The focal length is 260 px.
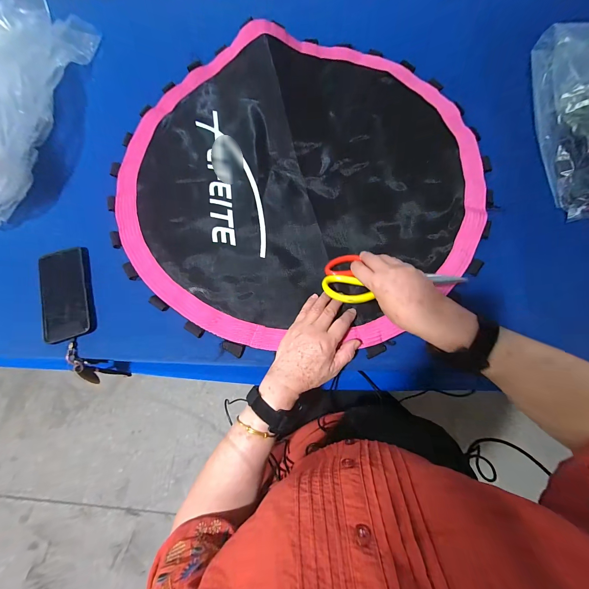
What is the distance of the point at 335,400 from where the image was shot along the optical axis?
0.52 metres

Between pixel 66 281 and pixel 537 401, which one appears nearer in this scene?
pixel 537 401

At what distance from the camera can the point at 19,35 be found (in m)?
0.52

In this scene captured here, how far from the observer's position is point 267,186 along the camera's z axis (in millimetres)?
508

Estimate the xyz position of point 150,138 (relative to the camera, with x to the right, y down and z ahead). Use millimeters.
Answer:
(-300, -325, 533)

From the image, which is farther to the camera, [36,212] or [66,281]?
[36,212]

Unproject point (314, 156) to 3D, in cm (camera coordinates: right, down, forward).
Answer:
(3.9, -27.9, 51.8)

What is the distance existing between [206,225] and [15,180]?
34.5cm

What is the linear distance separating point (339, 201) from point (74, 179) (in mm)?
536

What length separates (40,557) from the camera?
95.4 cm

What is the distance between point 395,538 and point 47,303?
1.896 ft

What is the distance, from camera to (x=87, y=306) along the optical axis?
17.38 inches

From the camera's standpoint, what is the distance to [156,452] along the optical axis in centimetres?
104.5

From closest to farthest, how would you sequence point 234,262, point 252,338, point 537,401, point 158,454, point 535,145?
point 537,401
point 252,338
point 234,262
point 535,145
point 158,454

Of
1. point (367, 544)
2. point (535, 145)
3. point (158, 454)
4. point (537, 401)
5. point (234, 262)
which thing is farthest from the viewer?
point (158, 454)

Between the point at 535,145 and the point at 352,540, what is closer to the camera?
the point at 352,540

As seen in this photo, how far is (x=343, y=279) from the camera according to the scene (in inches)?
16.34

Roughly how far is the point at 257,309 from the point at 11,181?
489 mm

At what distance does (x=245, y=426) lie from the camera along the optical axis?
1.186 feet

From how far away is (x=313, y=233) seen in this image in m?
0.48

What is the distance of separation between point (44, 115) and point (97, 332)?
0.48 m

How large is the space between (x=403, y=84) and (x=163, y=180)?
556 mm

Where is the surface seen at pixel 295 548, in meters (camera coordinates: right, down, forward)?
(0.001, 0.197, 0.199)
